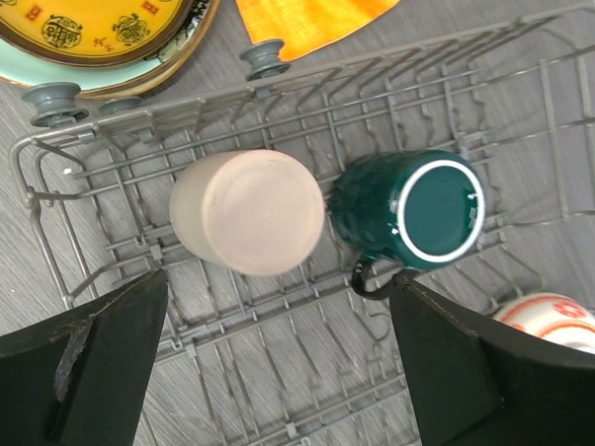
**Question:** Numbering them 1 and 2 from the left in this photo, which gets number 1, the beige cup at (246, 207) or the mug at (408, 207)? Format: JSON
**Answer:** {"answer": "the beige cup"}

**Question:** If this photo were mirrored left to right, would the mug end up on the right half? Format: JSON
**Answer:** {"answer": "no"}

